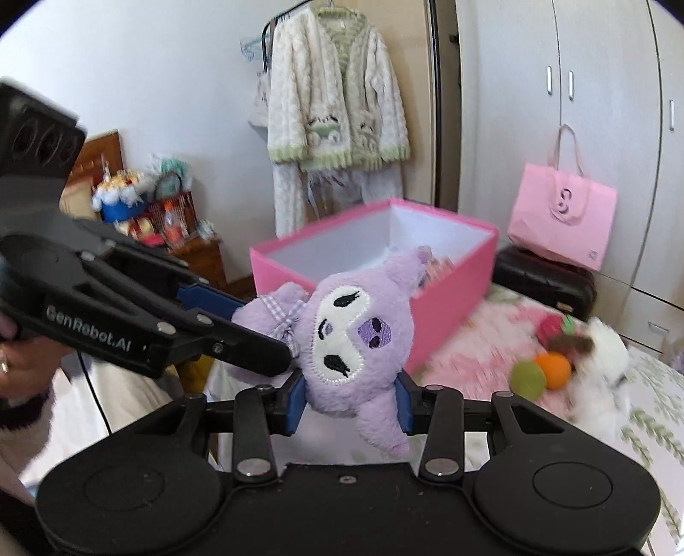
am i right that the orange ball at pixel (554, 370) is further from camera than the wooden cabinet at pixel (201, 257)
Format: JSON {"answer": false}
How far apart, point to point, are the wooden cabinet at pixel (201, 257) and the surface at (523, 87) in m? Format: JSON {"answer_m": 1.287}
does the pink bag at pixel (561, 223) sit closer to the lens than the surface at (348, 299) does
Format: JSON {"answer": false}
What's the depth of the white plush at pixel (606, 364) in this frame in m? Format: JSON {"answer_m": 0.253}
